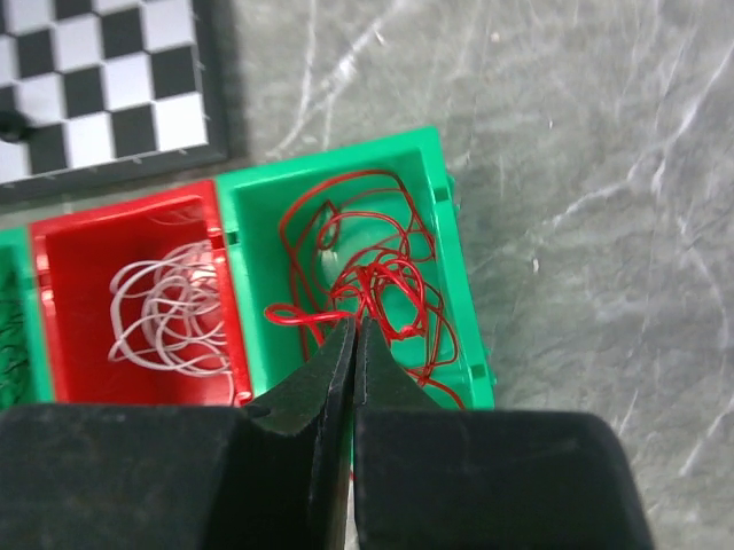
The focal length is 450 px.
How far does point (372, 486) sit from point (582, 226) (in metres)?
0.292

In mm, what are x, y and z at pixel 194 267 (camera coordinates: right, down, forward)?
(-129, -4, 321)

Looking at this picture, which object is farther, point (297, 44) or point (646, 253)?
point (297, 44)

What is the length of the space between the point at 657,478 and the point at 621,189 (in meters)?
0.182

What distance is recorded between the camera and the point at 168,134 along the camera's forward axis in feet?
1.018

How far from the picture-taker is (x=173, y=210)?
0.255 m

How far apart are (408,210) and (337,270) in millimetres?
63

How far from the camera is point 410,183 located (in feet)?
0.906

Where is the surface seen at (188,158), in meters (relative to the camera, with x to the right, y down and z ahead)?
(-0.128, -0.078, 0.308)

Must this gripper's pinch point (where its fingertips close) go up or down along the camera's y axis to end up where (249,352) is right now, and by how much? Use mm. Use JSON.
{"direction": "down", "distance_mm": 24}

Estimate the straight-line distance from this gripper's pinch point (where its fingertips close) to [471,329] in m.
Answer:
0.089

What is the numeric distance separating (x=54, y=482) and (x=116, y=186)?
361 mm

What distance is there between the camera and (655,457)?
27.9 centimetres

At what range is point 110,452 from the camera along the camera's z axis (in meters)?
0.032

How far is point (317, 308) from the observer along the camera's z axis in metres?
0.301

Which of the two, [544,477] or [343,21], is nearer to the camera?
[544,477]

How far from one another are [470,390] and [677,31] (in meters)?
0.258

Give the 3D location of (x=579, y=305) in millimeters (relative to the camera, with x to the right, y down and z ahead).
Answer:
(130, 21, 287)

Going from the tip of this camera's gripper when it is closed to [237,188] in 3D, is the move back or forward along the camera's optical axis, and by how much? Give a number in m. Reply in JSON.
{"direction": "forward", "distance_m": 0.088}

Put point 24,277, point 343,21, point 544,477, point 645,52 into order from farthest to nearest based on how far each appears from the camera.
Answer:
point 343,21 > point 645,52 > point 24,277 > point 544,477

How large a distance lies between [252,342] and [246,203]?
75mm

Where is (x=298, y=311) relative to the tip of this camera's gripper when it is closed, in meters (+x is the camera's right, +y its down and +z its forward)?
(-0.043, 0.006, 0.137)

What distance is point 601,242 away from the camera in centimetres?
28.5

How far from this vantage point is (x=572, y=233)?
287 millimetres

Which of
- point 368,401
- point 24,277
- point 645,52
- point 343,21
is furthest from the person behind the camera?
point 343,21

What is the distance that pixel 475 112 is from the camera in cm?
29.7

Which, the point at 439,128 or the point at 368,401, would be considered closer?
the point at 368,401
